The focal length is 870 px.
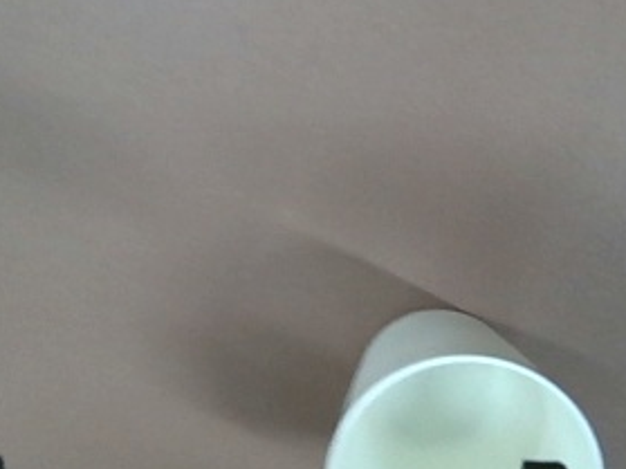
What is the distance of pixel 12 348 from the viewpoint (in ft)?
1.07

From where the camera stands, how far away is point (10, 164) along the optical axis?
0.31 meters

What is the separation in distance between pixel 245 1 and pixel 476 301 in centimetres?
13.6

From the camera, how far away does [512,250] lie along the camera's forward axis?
314 millimetres

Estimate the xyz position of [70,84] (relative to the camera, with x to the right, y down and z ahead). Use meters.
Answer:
(-0.086, -0.053, 0.305)

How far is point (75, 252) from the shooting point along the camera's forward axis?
1.045ft

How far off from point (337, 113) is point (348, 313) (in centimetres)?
7.3

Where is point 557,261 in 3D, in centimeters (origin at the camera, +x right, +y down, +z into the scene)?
(8.8, 0.9, 31.5)

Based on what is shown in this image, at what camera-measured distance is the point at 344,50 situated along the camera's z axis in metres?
0.30

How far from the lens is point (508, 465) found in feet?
0.98

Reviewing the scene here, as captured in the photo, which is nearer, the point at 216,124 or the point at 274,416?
the point at 216,124

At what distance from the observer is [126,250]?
31.8 cm

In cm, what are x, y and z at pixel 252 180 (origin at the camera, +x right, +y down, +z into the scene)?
(-2.2, -2.0, 31.1)

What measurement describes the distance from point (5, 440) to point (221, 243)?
0.11 meters

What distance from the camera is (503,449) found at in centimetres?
30.6

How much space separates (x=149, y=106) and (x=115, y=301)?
73 mm

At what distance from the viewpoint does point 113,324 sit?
1.063 feet

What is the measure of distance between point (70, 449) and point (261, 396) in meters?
0.08

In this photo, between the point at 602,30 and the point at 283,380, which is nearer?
the point at 602,30

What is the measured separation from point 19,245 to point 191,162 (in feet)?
0.23
